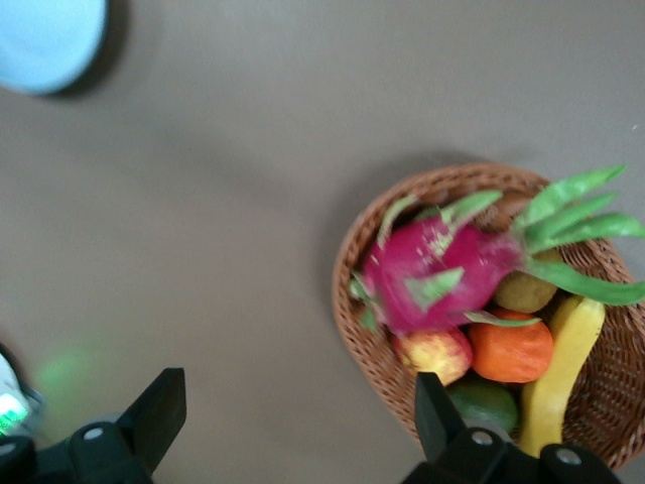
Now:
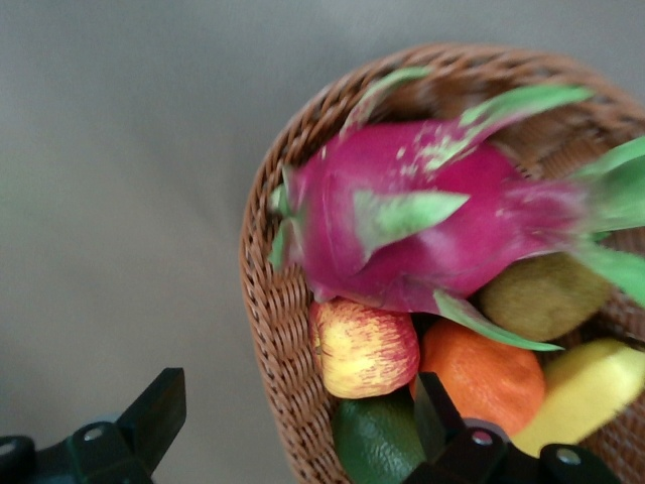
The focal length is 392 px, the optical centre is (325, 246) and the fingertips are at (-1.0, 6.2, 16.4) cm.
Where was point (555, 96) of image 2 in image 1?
[484, 199]
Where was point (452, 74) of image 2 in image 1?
[427, 191]
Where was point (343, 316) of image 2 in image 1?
[417, 341]
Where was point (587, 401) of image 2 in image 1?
[579, 335]
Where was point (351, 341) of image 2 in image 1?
[427, 353]
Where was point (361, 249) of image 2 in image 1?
[420, 308]
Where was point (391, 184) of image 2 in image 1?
[422, 270]
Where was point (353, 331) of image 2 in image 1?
[427, 347]
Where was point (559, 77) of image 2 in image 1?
[483, 174]
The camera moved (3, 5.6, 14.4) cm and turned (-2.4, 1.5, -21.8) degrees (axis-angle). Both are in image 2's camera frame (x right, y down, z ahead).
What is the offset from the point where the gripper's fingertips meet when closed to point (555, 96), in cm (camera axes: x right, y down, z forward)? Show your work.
Match in image 1: (484, 199)
Lens distortion: small
With the camera's turn undone = (484, 199) rotated by (2.4, -1.5, 21.8) degrees = (482, 243)
Shift in y = 243 - 96 = 147 px
Pixels from centre = 243 - 246 = -3 px
Depth = (focal length * move down - pixels from centre * move ahead) / shift = (392 * 5.6 - (-3) * 14.4) / 147 = (2195.2 - (-43.2)) / 147 = 2238.4 / 147 = 15.2 cm
Right of the camera = (x - centre x) * depth / focal length = (555 - 325) * 15.2 / 392 = 8.9 cm
Down from the camera = (y - centre y) * depth / focal length = (96 - 246) * 15.2 / 392 = -5.8 cm
Offset = (right, down, depth) - fingertips = (8.9, -5.8, 15.2) - (-1.0, 6.2, 16.4) = (9.9, -12.0, -1.2) cm
Would closing now pinch that exact spot? no
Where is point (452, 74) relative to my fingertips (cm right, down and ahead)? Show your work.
Match in image 1: (427, 191)
Lens distortion: small
With the camera's turn undone = (427, 191) rotated by (2.4, -1.5, 21.8) degrees = (433, 215)
Shift in y = 215 - 74 = 141 px
Pixels from centre = 215 - 246 = -31 px
Depth = (focal length * move down - pixels from centre * move ahead) / shift = (392 * 5.6 - (-31) * 14.4) / 141 = (2195.2 - (-446.4)) / 141 = 2641.6 / 141 = 18.7 cm
Right of the camera = (x - centre x) * depth / focal length = (452 - 325) * 18.7 / 392 = 6.1 cm
Down from the camera = (y - centre y) * depth / focal length = (74 - 246) * 18.7 / 392 = -8.2 cm
Offset = (right, down, depth) - fingertips = (6.1, -8.2, 18.7) - (-1.0, 6.2, 16.4) = (7.1, -14.4, 2.3) cm
Would closing now pinch that exact spot? no
